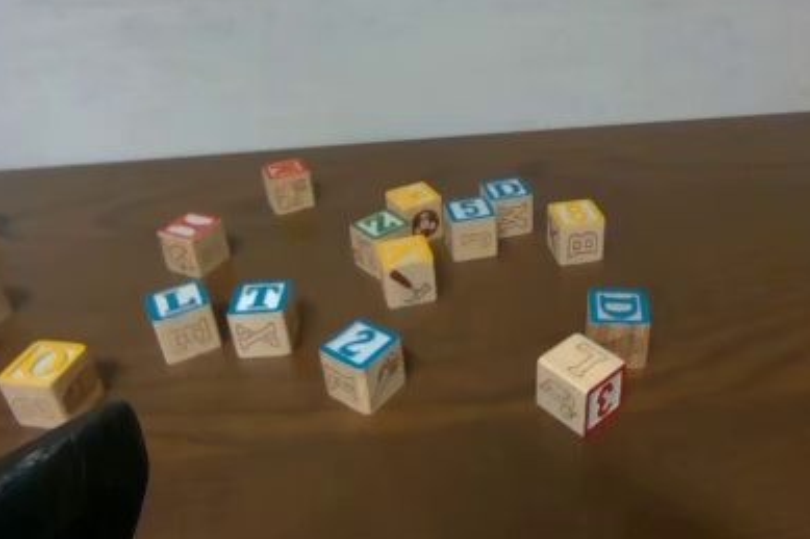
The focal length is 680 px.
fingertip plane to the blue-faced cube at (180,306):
24 centimeters
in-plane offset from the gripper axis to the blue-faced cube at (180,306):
Left by 16 centimeters and down by 12 centimeters
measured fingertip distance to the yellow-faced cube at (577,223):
34 centimeters
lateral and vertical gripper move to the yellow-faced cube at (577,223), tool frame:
Right by 6 centimeters and down by 11 centimeters
